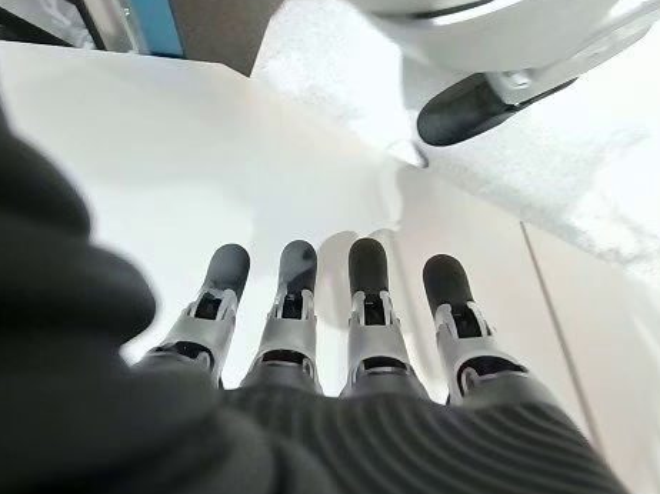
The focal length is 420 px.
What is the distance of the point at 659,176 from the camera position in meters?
0.49

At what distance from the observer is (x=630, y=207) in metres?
0.51

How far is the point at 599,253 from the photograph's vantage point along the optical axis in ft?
1.74

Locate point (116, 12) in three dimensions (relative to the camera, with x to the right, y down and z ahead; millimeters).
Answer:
(-183, -201, 358)

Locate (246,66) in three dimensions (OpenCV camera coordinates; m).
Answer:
(-0.117, -0.251, 0.595)

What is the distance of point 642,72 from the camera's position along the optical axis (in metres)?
0.47

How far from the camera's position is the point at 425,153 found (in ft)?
1.83

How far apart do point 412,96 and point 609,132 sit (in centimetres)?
22.0

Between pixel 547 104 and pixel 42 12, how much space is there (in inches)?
20.90

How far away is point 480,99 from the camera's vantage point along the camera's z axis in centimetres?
49.1

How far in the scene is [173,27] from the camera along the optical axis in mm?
414

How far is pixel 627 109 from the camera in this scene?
483mm

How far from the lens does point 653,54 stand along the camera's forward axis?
46.2 cm

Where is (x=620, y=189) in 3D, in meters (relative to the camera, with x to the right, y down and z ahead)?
(0.328, -0.065, 0.507)
